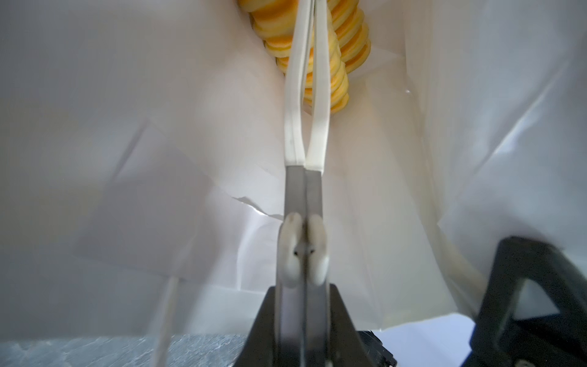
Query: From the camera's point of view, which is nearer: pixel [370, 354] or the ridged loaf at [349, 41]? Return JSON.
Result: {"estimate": "ridged loaf at [349, 41]"}
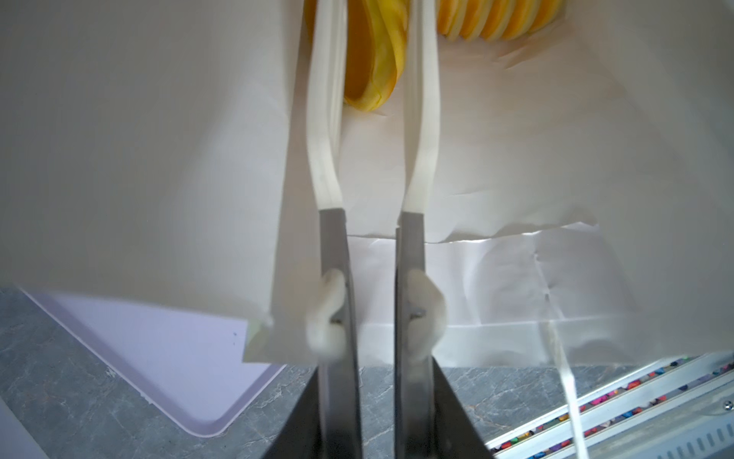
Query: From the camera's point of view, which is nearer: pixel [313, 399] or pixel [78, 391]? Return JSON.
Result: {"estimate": "pixel [313, 399]"}
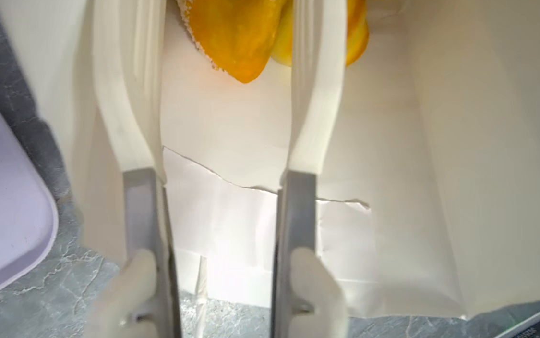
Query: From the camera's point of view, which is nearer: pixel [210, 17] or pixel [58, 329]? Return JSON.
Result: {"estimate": "pixel [210, 17]"}
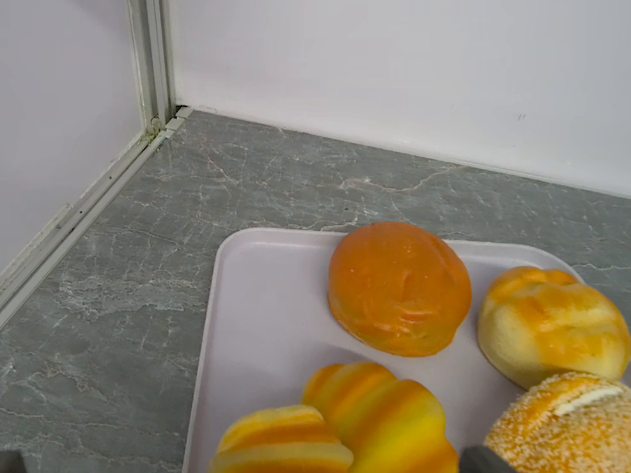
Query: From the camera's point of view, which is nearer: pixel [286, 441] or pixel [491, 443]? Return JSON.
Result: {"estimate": "pixel [286, 441]"}
